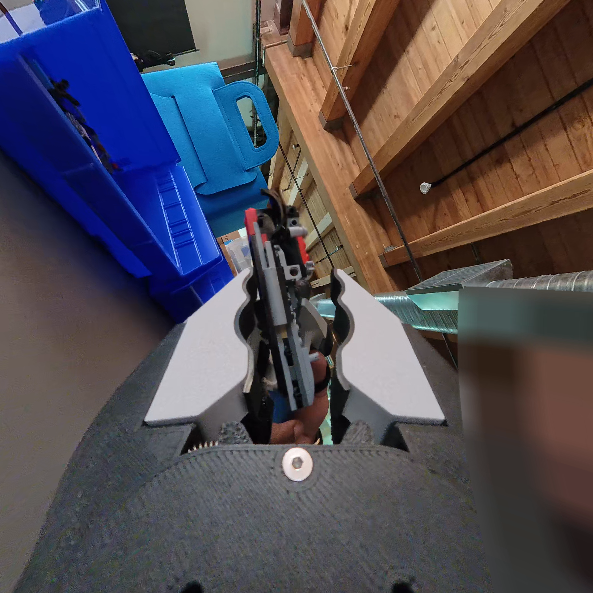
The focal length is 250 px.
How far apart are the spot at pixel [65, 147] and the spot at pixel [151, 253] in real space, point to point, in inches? About 4.1 in apart.
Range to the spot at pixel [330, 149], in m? The camera is 4.010 m from the spot at pixel [330, 149].
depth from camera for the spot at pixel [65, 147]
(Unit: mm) Around 171 mm.
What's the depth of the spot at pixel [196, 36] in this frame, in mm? 3598 mm or so.
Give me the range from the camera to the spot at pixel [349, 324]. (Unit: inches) Close to 3.7 in.
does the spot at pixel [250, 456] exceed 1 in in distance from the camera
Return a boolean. True
